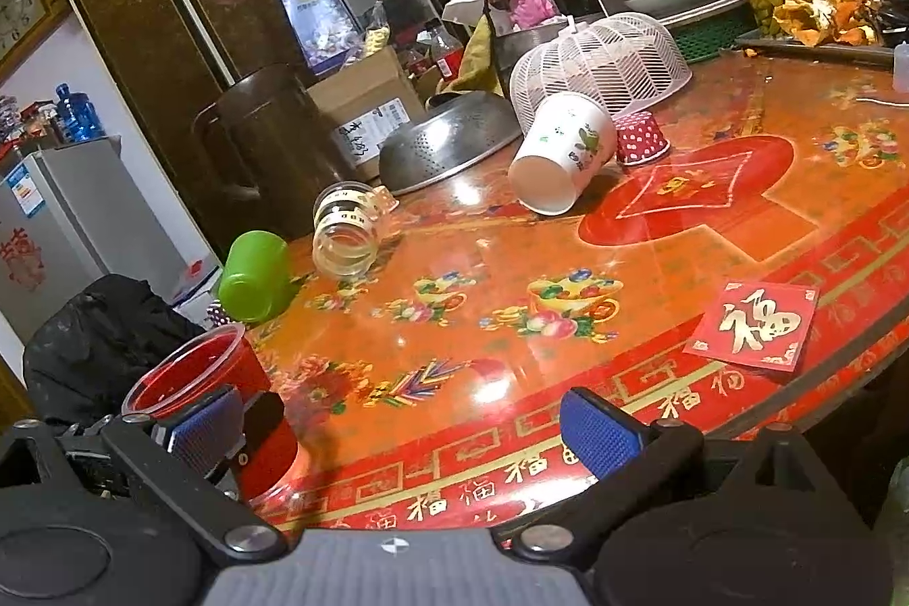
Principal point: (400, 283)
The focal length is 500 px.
1. x, y, z in metres of the steel colander relative to the camera (x forward, y right, z up)?
0.625, 0.064, 0.163
2. With the camera at the origin and axes x forward, y right, z up, what are the coordinates of the red envelope in metres?
0.165, 0.142, -0.022
